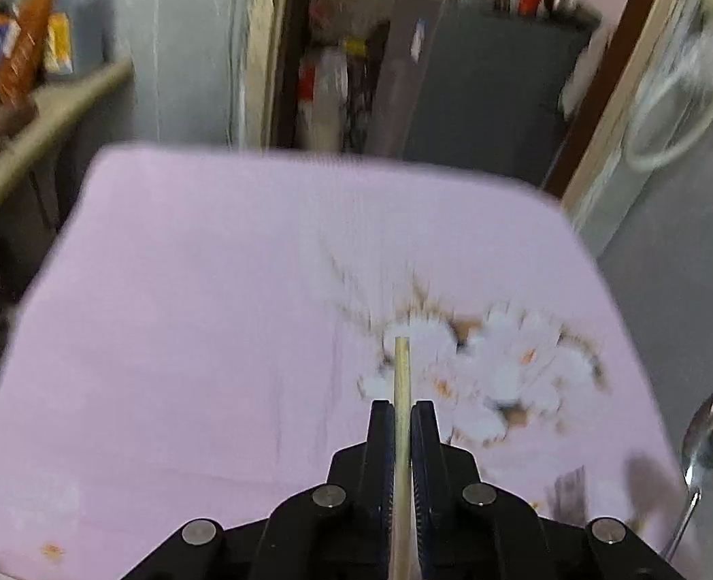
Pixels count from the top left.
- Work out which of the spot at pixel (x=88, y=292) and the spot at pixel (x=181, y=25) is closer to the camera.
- the spot at pixel (x=88, y=292)
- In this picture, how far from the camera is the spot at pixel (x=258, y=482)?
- 19.9 cm
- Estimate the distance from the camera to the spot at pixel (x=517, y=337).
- 29.7 cm
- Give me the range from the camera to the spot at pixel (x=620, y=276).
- 84.2 cm
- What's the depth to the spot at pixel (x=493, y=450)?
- 23.1 cm
